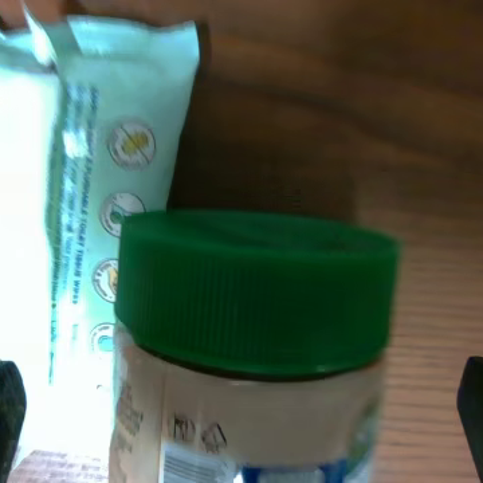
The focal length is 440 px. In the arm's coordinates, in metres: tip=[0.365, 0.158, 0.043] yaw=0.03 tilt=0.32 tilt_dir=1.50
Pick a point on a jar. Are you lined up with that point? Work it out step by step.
Jar: at (255, 297)
Going straight down, the gripper lands at: (233, 399)
Error right in the image ≈ 0.004 m
Error up in the image ≈ 0.026 m
Image right, in the arm's axes = (cos(yaw), sin(yaw)) = (cos(0.03), sin(0.03)) = (1.000, 0.030)
Image up, in the arm's axes = (-sin(yaw), cos(yaw)) = (-0.030, 1.000)
Move = error right × image right + error up × image up = 0.004 × (1.000, 0.030) + 0.026 × (-0.030, 1.000) = (0.003, 0.026) m
Target = tip + move = (0.365, 0.158) + (0.003, 0.026) = (0.368, 0.184) m
Distance to move = √(0.003² + 0.026²) = 0.026 m
Lined up (within 0.02 m)? 0.026 ≥ 0.02, so no
